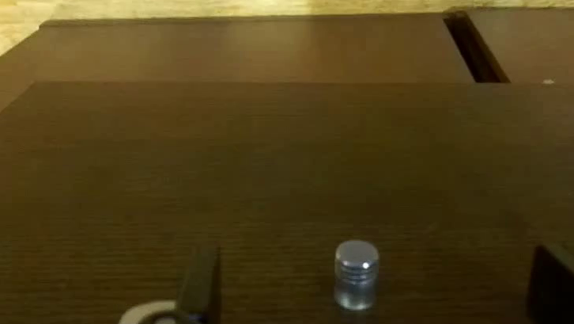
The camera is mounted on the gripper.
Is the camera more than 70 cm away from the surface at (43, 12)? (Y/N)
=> Y.
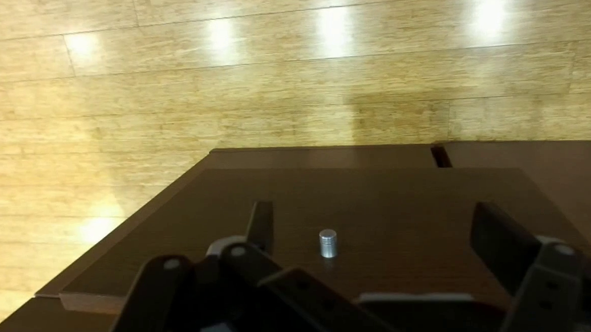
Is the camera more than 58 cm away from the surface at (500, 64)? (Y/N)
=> Y.
